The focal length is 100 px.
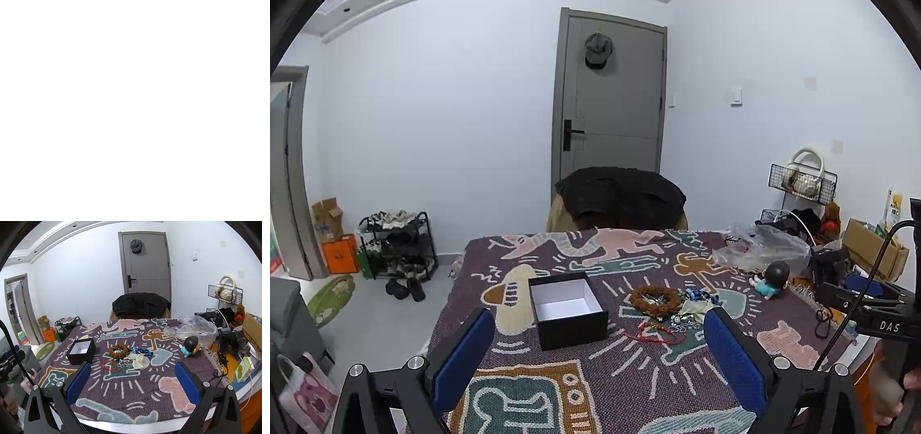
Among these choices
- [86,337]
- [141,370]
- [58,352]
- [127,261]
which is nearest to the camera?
[141,370]

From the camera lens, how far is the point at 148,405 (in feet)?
0.725

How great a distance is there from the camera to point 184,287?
3.952ft

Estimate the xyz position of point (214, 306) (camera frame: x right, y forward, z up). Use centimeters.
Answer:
(75.4, 67.2, 25.1)

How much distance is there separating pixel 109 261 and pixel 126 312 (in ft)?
4.398

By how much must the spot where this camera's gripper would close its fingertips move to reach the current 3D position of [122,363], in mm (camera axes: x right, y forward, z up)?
(-40, 243, -76)

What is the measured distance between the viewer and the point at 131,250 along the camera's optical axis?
1.331 m

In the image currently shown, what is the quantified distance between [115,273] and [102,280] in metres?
0.251

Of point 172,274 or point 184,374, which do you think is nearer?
point 184,374

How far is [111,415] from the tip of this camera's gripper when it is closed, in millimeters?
201

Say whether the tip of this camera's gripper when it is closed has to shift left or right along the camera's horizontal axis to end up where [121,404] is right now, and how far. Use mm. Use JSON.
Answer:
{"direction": "left", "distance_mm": 31}

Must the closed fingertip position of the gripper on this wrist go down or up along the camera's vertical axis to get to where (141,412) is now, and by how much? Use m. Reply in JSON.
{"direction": "down", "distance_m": 0.169}

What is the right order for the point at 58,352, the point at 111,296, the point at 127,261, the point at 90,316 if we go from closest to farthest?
the point at 58,352, the point at 127,261, the point at 111,296, the point at 90,316

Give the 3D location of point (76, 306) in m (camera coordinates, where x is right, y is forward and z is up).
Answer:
(-1.180, 1.821, 0.575)

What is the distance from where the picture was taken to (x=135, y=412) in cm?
20.5

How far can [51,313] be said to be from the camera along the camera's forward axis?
185.6 centimetres

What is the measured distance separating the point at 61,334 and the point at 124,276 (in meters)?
1.899

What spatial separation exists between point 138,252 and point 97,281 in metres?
0.915

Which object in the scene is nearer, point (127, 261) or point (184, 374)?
point (184, 374)

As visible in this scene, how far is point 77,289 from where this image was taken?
5.427 feet

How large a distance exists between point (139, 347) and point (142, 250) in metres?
1.786

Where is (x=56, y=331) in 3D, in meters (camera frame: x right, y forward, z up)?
(-1.755, 1.859, 0.053)

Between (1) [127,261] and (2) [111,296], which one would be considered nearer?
(1) [127,261]

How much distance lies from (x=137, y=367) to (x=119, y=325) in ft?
1.293

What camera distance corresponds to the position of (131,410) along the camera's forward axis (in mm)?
210

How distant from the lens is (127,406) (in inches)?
8.71

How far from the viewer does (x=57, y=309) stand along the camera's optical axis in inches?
71.38
